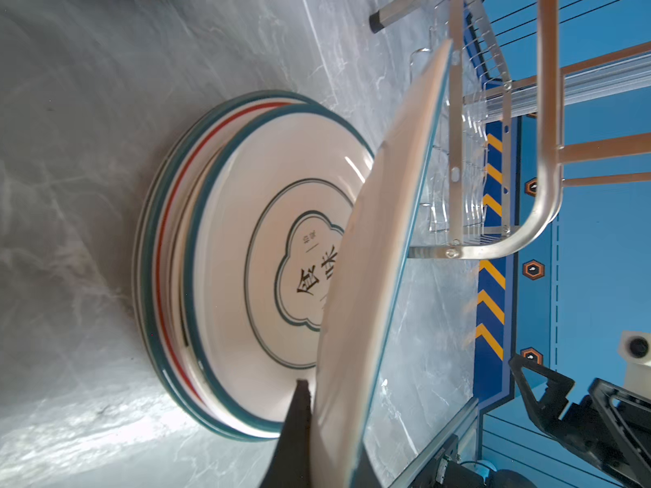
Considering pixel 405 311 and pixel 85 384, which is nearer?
pixel 85 384

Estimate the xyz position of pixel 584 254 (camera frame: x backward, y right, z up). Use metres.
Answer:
(-0.633, 0.591, -0.023)

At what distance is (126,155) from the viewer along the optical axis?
0.414 ft

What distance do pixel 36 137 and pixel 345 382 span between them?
0.463 feet

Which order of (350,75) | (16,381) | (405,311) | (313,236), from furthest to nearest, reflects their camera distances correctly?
(405,311) → (350,75) → (313,236) → (16,381)

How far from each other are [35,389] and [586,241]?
2.907 ft

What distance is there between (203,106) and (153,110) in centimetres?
2.7

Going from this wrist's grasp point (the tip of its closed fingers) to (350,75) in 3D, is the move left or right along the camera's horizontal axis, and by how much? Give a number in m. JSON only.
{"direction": "right", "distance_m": 0.025}

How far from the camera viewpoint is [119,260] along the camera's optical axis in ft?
0.411

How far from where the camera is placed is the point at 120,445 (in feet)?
0.419

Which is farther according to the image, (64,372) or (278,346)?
(278,346)

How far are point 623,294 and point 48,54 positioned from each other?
0.898 m

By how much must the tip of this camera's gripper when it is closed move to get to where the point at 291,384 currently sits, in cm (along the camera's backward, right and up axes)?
(-6.9, -1.9, -3.0)

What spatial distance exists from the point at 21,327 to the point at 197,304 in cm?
6.4

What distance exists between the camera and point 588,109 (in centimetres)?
65.9

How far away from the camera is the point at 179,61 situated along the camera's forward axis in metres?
0.143

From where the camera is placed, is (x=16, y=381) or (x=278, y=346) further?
(x=278, y=346)

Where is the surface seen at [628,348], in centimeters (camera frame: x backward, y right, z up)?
(-31.1, 33.7, -10.9)

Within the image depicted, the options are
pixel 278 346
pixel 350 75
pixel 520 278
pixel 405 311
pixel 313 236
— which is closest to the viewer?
pixel 278 346

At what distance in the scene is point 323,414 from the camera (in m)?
0.066

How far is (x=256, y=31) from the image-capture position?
17.9 cm

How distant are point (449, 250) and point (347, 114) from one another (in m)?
0.151

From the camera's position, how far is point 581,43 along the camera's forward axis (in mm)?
568

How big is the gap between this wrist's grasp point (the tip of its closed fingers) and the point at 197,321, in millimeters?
57

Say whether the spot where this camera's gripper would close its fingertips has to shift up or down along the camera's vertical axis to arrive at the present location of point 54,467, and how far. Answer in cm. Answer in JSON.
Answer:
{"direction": "down", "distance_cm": 3.7}

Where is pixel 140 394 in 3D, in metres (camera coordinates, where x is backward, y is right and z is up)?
(-0.134, -0.091, -0.069)

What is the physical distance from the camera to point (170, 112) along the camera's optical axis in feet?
0.460
